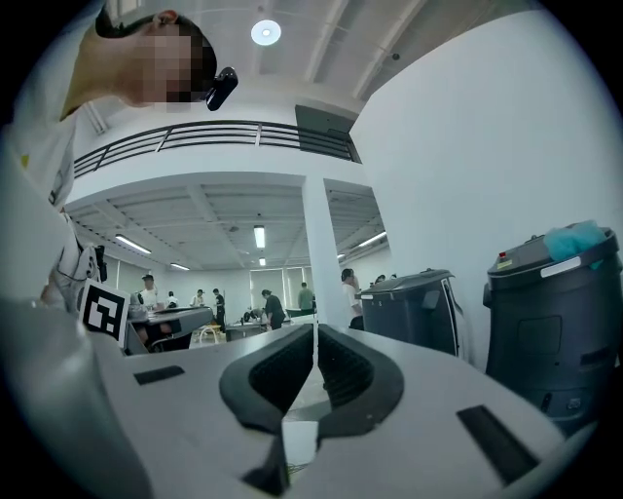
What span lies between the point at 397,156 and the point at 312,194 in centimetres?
115.1

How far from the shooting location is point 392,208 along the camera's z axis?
1.63 m

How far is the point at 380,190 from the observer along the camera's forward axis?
1797 mm

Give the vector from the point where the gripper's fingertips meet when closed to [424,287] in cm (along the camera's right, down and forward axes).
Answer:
(60.3, 14.7, 55.6)

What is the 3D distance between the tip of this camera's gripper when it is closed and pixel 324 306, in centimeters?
123.9

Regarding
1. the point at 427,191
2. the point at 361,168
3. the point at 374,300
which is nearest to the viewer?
the point at 374,300

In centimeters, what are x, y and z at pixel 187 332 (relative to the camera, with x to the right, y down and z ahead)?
(-17.7, 11.6, 15.2)

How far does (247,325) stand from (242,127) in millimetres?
3864

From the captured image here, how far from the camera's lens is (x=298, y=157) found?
65.65 inches

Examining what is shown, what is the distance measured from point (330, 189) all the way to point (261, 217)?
5.213ft

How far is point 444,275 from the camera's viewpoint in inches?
30.03

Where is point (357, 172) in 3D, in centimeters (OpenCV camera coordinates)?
(64.4, -112.6, 193.8)

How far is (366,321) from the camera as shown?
97.0 cm

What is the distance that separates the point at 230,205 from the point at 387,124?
8.841 ft

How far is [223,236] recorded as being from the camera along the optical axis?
3112 mm

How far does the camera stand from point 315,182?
1.62m

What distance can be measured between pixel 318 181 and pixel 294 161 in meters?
0.41

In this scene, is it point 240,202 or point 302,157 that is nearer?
point 302,157

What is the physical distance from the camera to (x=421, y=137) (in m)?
1.10

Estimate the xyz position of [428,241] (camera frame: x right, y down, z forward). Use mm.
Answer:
(1136, -92, 1226)

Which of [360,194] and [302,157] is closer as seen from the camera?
[302,157]

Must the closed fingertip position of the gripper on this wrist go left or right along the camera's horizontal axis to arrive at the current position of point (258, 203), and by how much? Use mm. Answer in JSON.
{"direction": "left", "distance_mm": 935}

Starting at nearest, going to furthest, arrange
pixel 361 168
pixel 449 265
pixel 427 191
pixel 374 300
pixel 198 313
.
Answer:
pixel 198 313, pixel 374 300, pixel 449 265, pixel 427 191, pixel 361 168

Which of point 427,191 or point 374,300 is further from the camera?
point 427,191

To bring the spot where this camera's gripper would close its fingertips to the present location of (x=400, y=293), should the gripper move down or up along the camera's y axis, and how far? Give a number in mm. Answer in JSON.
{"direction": "down", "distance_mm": 174}

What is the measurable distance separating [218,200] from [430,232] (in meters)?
2.88

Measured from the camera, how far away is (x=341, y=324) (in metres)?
1.24
